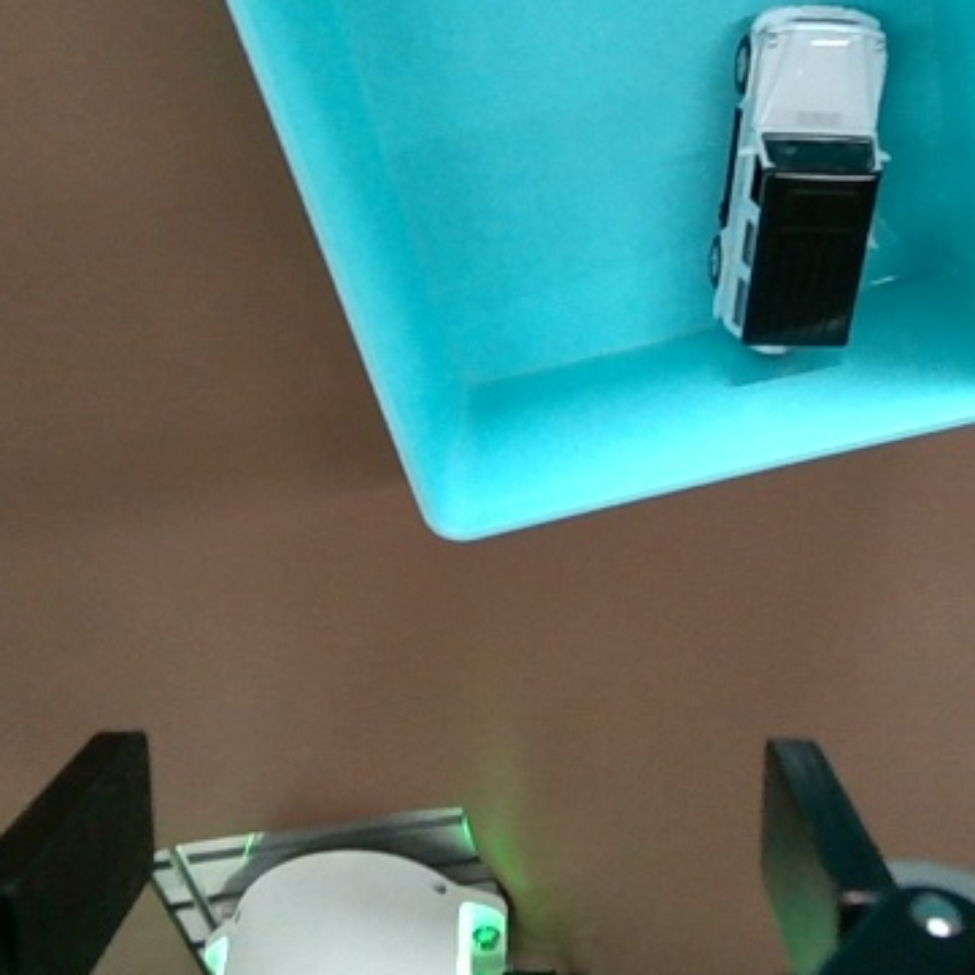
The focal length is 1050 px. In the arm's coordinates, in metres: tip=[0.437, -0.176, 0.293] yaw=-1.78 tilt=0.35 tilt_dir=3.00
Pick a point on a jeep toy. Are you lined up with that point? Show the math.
Jeep toy: pixel (800, 214)
Where the gripper would land: (482, 201)
Gap right in the picture: about 0.118 m
Gap up in the picture: about 0.008 m
Picture right, in the arm's axes = (cos(yaw), sin(yaw)) = (cos(-1.78), sin(-1.78)) = (-0.208, -0.978)
Picture up, in the arm's axes = (-sin(yaw), cos(yaw)) = (0.978, -0.208)
Move = gap right * picture right + gap up * picture up = 0.118 * (-0.208, -0.978) + 0.008 * (0.978, -0.208) = (-0.017, -0.117) m
New position = tip + move = (0.437, -0.176) + (-0.017, -0.117) = (0.420, -0.293) m
Distance to move = sqrt((-0.017)^2 + (-0.117)^2) = 0.118 m
Lined up (within 0.02 m)? 0.118 >= 0.02, so no
